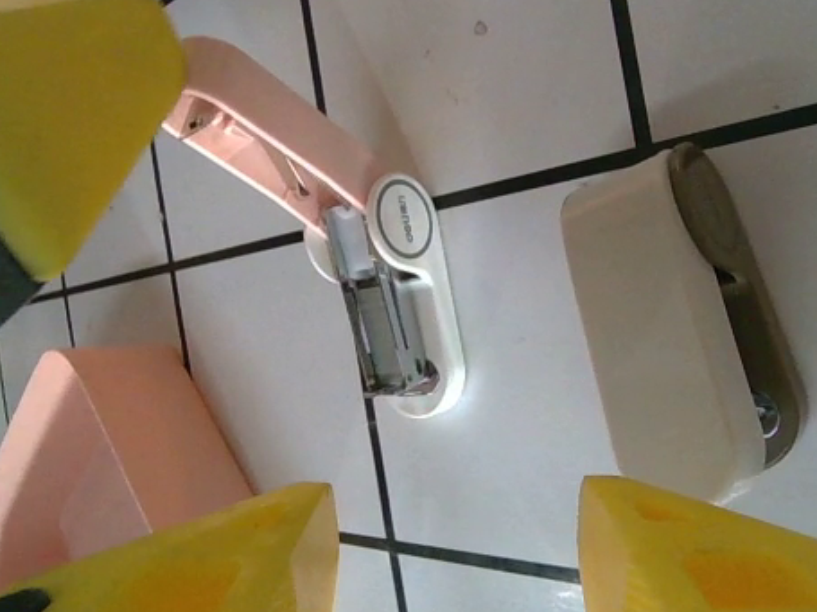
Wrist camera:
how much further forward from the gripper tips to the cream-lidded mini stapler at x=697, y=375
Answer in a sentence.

It's 2.8 centimetres.

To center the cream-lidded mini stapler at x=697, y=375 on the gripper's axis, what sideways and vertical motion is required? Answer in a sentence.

Move 4.0 centimetres right and 0.3 centimetres up to align with the cream-lidded mini stapler at x=697, y=375.

